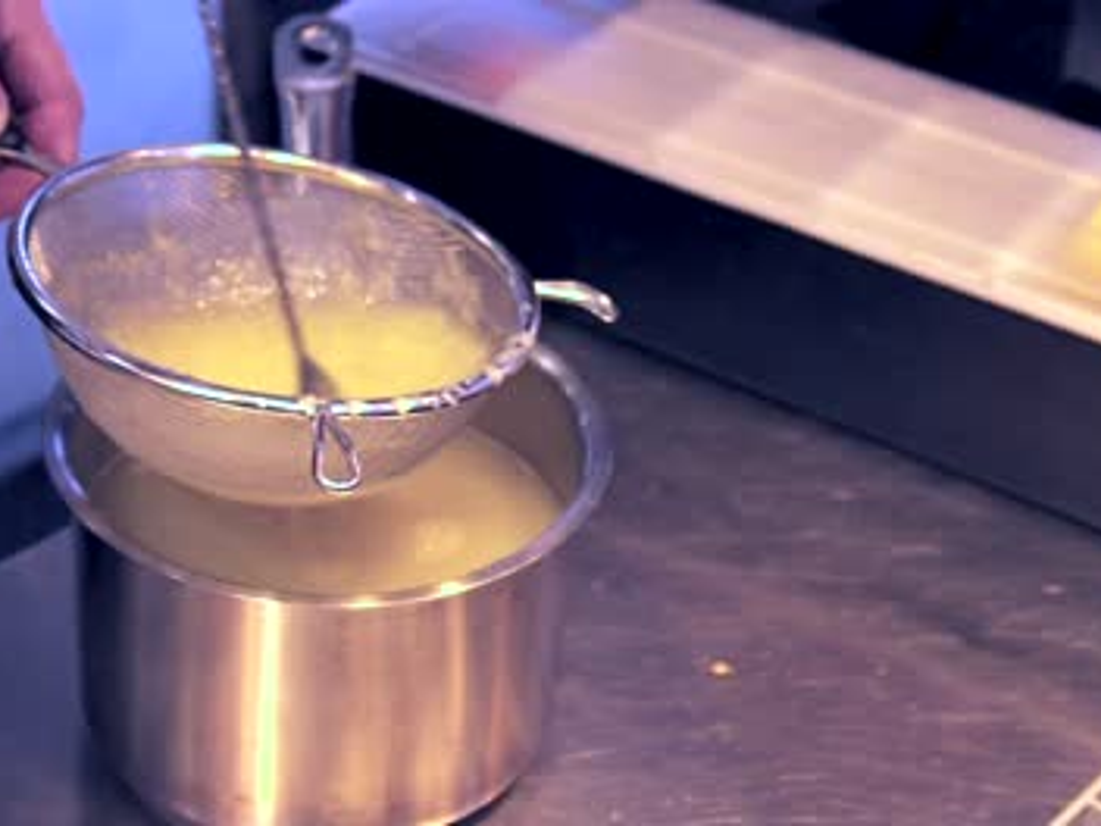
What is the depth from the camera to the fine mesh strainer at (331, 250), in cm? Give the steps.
Edge pixels: (50, 178), (615, 319)
Real size parallel to the image plane ≈ 20.8 cm
Size in the image = √((615 − 50)² + (319 − 178)²) = 582 px
Focal length ≈ 3410 px
Distance from the camera = focal length × real size ÷ size in the image = 3410 × 20.8 ÷ 582 = 121.9 cm
